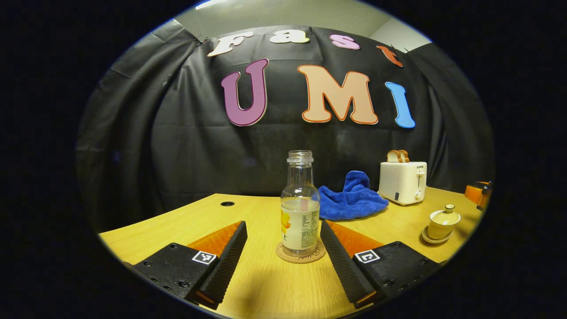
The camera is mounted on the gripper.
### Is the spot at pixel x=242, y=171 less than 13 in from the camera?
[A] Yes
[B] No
B

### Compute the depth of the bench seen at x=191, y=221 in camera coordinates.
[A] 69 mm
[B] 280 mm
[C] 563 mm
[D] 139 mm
B

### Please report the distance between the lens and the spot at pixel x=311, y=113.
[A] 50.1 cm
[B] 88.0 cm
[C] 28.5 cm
A

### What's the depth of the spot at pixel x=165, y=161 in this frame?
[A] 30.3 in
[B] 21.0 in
B

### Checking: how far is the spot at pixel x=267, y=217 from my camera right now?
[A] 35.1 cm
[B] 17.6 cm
A

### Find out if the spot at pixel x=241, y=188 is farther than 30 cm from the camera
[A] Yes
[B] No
A

